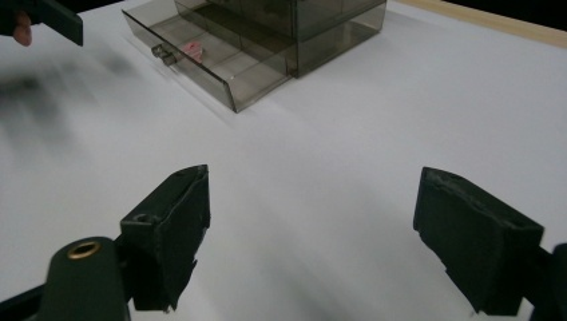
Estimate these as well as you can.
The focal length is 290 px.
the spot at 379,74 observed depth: 26.9 cm
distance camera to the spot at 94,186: 20.5 cm
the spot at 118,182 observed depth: 20.6 cm
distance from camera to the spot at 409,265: 15.0 cm
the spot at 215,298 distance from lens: 14.8 cm
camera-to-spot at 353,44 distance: 30.5 cm
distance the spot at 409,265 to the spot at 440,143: 9.7 cm
